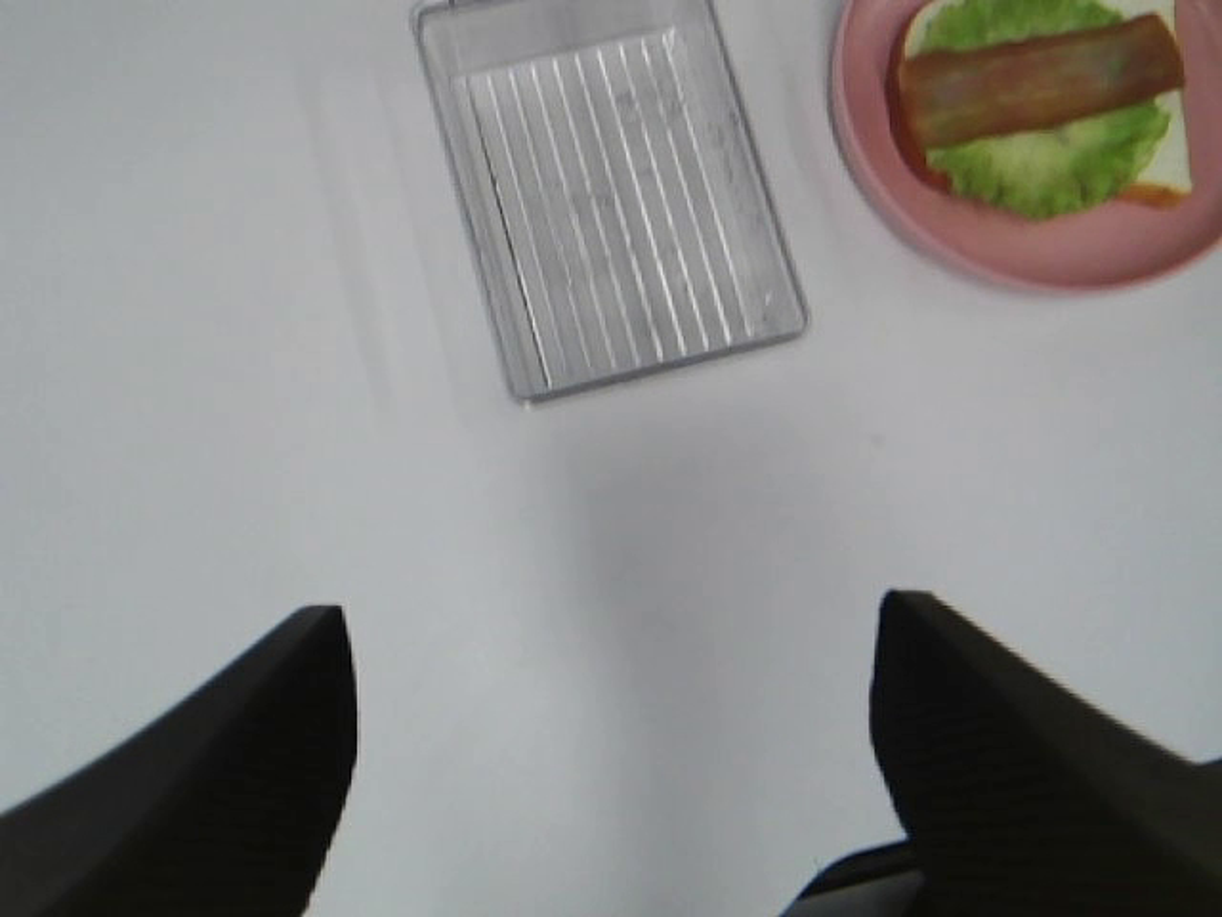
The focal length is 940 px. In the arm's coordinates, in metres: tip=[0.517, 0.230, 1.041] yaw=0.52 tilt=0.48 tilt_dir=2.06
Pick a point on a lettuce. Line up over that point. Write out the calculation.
Lettuce: pixel (1033, 172)
Spot straight below the gripper: (582, 566)
Error right in the picture ≈ 0.203 m
Error up in the picture ≈ 0.181 m
Picture right, in the arm's axes = (cos(yaw), sin(yaw)) = (cos(0.52), sin(0.52)) = (0.868, 0.497)
Picture up, in the arm's axes = (-sin(yaw), cos(yaw)) = (-0.497, 0.868)
Move = error right * picture right + error up * picture up = 0.203 * (0.868, 0.497) + 0.181 * (-0.497, 0.868) = (0.086, 0.258) m
Target = tip + move = (0.517, 0.230) + (0.086, 0.258) = (0.603, 0.488) m
Length of the move = sqrt(0.086^2 + 0.258^2) = 0.272 m
Lined up already (within 0.02 m)? 0.272 >= 0.02, so no
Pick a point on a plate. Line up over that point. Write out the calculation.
Plate: pixel (1121, 243)
Spot straight below the gripper: (582, 566)
Error right in the picture ≈ 0.251 m
Error up in the picture ≈ 0.154 m
Picture right, in the arm's axes = (cos(yaw), sin(yaw)) = (cos(0.52), sin(0.52)) = (0.868, 0.497)
Picture up, in the arm's axes = (-sin(yaw), cos(yaw)) = (-0.497, 0.868)
Move = error right * picture right + error up * picture up = 0.251 * (0.868, 0.497) + 0.154 * (-0.497, 0.868) = (0.141, 0.258) m
Target = tip + move = (0.517, 0.230) + (0.141, 0.258) = (0.658, 0.488) m
Length of the move = sqrt(0.141^2 + 0.258^2) = 0.294 m
Lined up already (within 0.02 m)? 0.294 >= 0.02, so no
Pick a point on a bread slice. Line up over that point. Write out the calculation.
Bread slice: pixel (1165, 182)
Spot straight below the gripper: (582, 566)
Error right in the picture ≈ 0.264 m
Error up in the picture ≈ 0.179 m
Picture right, in the arm's axes = (cos(yaw), sin(yaw)) = (cos(0.52), sin(0.52)) = (0.868, 0.497)
Picture up, in the arm's axes = (-sin(yaw), cos(yaw)) = (-0.497, 0.868)
Move = error right * picture right + error up * picture up = 0.264 * (0.868, 0.497) + 0.179 * (-0.497, 0.868) = (0.140, 0.287) m
Target = tip + move = (0.517, 0.230) + (0.140, 0.287) = (0.657, 0.517) m
Length of the move = sqrt(0.140^2 + 0.287^2) = 0.319 m
Lined up already (within 0.02 m)? 0.319 >= 0.02, so no
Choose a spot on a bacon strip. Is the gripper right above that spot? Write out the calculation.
Bacon strip: pixel (1037, 85)
Spot straight below the gripper: (582, 566)
Error right in the picture ≈ 0.204 m
Error up in the picture ≈ 0.222 m
Picture right, in the arm's axes = (cos(yaw), sin(yaw)) = (cos(0.52), sin(0.52)) = (0.868, 0.497)
Picture up, in the arm's axes = (-sin(yaw), cos(yaw)) = (-0.497, 0.868)
Move = error right * picture right + error up * picture up = 0.204 * (0.868, 0.497) + 0.222 * (-0.497, 0.868) = (0.067, 0.294) m
Target = tip + move = (0.517, 0.230) + (0.067, 0.294) = (0.584, 0.524) m
Length of the move = sqrt(0.067^2 + 0.294^2) = 0.302 m
Lined up (within 0.02 m)? 0.302 >= 0.02, so no
